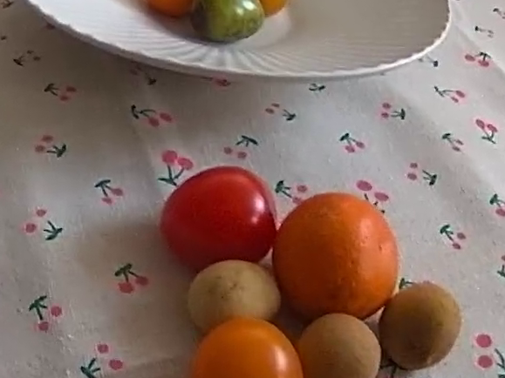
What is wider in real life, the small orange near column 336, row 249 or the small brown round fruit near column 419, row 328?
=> small orange
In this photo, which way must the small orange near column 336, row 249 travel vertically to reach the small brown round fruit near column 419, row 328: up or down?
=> down
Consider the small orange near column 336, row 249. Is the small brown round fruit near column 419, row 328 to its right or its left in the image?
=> right
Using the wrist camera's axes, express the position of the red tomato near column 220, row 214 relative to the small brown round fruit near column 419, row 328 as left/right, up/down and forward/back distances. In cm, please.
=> left by 6.0 / up by 3.5 / forward by 1.2
